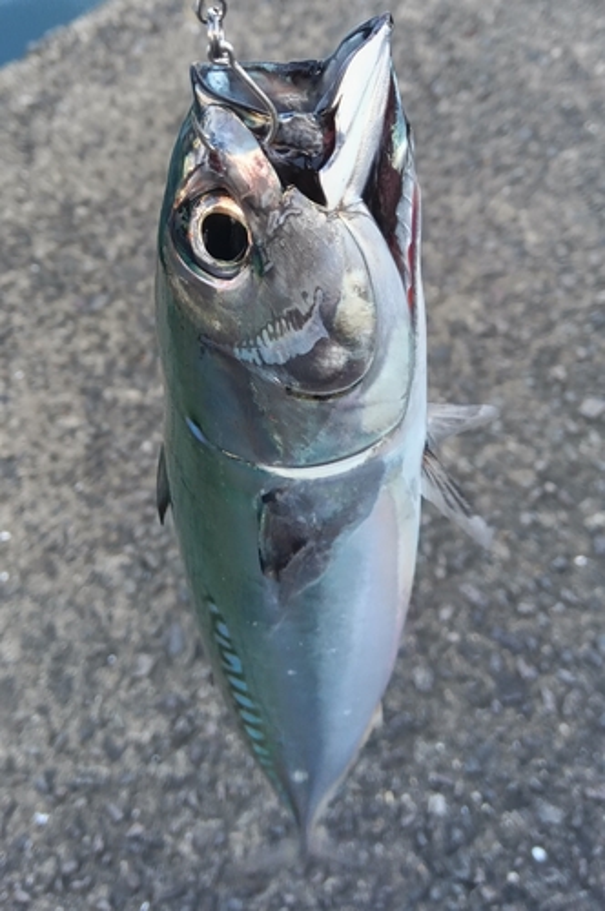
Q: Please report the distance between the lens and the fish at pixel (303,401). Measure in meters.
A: 0.397 meters.
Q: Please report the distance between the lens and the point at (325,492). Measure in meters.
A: 0.418 meters.
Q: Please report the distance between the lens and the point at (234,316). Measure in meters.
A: 0.384 meters.
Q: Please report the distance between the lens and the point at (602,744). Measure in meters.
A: 0.591 meters.
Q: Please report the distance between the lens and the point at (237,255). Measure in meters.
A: 0.378 meters.
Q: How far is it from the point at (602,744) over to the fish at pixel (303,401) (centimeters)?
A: 28.5 centimeters.
